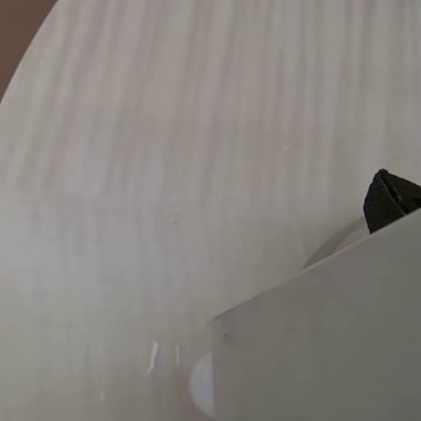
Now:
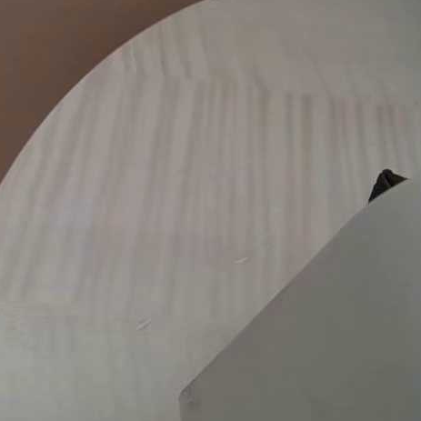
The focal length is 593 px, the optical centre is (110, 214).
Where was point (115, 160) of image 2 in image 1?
[150, 32]
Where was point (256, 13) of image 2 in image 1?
out of view
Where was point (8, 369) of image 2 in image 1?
[33, 263]
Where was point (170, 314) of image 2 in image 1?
[205, 206]
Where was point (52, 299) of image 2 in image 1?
[79, 189]
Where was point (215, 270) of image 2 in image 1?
[257, 159]
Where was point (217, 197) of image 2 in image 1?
[263, 77]
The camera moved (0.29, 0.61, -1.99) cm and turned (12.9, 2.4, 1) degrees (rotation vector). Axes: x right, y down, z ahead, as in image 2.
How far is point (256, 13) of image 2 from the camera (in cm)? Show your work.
In image 1: out of view, so can't triangulate
Depth by eye ≈ 34.6 cm
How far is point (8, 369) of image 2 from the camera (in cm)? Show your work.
In image 1: (33, 263)
Lens distortion: small
Corrected for the turn = (33, 263) rotated by (-12.9, -2.4, -1) degrees = (5, 405)
Disparity in y = 405 − 369 = 36 px
Pixels from centre = 405 − 214 = 191 px
Depth = (focal length × move down − pixels from centre × move ahead) ÷ disparity = (593 × 0.61 − 191 × (-1.99)) ÷ 36 = (361.73 − (-380.09)) ÷ 36 = 741.82 ÷ 36 = 20.6 cm
